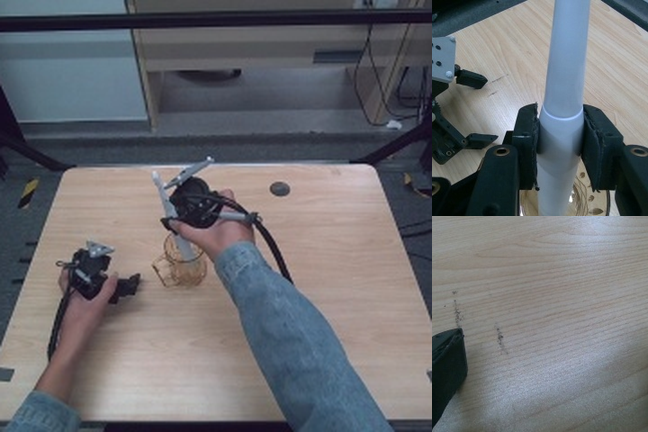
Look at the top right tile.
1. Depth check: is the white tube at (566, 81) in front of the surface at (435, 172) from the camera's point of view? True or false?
true
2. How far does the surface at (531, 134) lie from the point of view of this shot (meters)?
0.076 m
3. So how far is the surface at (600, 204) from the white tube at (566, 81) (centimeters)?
11.0 cm
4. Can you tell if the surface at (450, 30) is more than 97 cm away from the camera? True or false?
true
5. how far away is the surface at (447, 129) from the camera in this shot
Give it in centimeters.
21.2 cm
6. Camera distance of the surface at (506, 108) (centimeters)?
29.1 cm
